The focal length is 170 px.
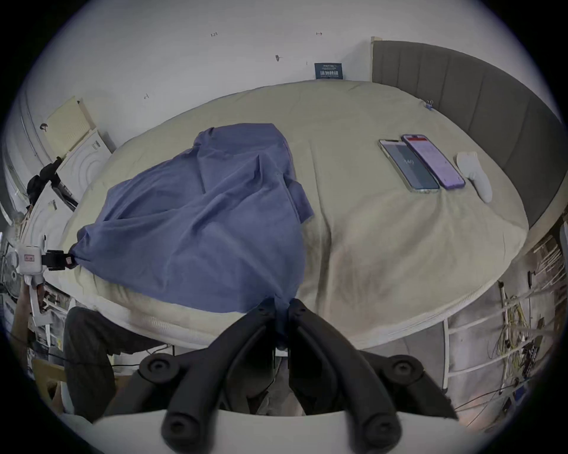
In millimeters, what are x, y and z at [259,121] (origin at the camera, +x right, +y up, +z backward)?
(-66, 284, -389)

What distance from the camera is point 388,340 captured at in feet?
0.417

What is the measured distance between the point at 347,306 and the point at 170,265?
0.211 metres

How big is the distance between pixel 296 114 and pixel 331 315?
1.487 ft

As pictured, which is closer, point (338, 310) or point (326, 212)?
point (338, 310)

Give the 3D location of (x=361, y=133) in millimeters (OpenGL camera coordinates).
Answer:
(164, 199, -296)

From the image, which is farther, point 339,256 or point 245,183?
point 245,183

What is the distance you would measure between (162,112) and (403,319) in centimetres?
155.1

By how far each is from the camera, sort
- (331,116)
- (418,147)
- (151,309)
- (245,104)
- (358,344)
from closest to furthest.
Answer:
(358,344), (151,309), (418,147), (331,116), (245,104)

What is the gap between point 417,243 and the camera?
16.2 centimetres

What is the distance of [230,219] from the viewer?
19.6 cm

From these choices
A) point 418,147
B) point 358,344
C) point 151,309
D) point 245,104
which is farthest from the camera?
point 245,104

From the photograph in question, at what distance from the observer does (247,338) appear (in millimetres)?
64

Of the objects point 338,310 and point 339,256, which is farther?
point 339,256

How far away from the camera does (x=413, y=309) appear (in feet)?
0.421

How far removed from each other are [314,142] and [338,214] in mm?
173

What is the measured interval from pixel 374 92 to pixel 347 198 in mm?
626

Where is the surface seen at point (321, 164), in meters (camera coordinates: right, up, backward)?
(0.060, 0.103, -0.257)

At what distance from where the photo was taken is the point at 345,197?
0.214 m

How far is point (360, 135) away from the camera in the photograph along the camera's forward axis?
0.293 metres

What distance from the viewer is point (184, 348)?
14.3cm

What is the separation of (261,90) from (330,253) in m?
0.960

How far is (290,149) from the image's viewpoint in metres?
0.284
